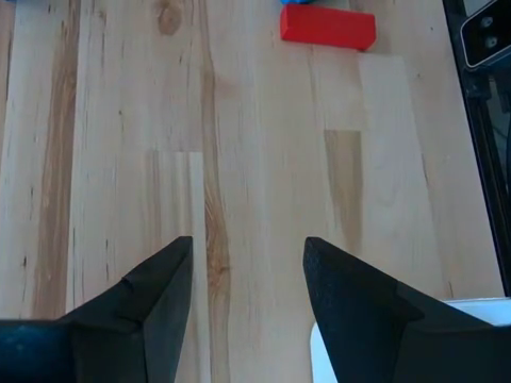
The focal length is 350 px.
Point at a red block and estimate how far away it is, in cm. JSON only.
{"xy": [313, 25], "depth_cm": 27.2}
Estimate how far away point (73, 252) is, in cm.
22.0
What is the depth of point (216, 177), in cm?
24.6
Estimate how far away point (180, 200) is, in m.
0.238
